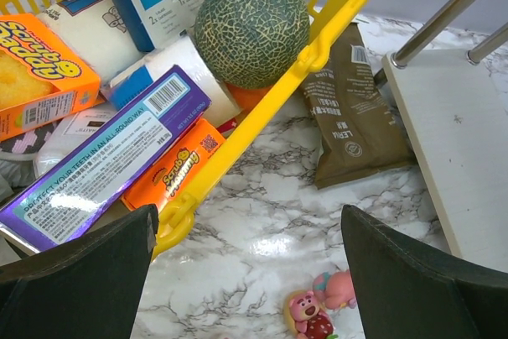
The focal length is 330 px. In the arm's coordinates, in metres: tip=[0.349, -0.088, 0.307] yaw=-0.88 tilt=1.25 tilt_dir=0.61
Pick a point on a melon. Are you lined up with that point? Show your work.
Melon: at (252, 25)
Going straight down, the gripper lands at: (198, 267)
Error right in the image ≈ 0.019 m
Error up in the image ≈ 0.194 m
Image right, in the arm's axes = (cos(yaw), sin(yaw)) = (cos(-0.88), sin(-0.88)) = (0.637, -0.771)
Image up, in the arm's axes = (-sin(yaw), cos(yaw)) = (0.771, 0.637)
Move = error right * image right + error up * image up = 0.019 * (0.637, -0.771) + 0.194 * (0.771, 0.637) = (0.162, 0.109) m
Goal = tip + move = (0.349, -0.088) + (0.162, 0.109) = (0.511, 0.021) m
Length of the move = sqrt(0.162^2 + 0.109^2) = 0.195 m
Lined up (within 0.02 m)? 0.195 >= 0.02, so no
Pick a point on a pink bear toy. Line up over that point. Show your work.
Pink bear toy: at (309, 318)
Going straight down, the gripper lands at: (198, 267)
Error right in the image ≈ 0.131 m
Error up in the image ≈ -0.059 m
Image right, in the arm's axes = (cos(yaw), sin(yaw)) = (cos(-0.88), sin(-0.88)) = (0.637, -0.771)
Image up, in the arm's axes = (-sin(yaw), cos(yaw)) = (0.771, 0.637)
Move = error right * image right + error up * image up = 0.131 * (0.637, -0.771) + (-0.059) * (0.771, 0.637) = (0.038, -0.139) m
Goal = tip + move = (0.349, -0.088) + (0.038, -0.139) = (0.387, -0.227) m
Length of the move = sqrt(0.038^2 + (-0.139)^2) = 0.144 m
Lined up to begin with (within 0.02 m)? 0.144 >= 0.02, so no
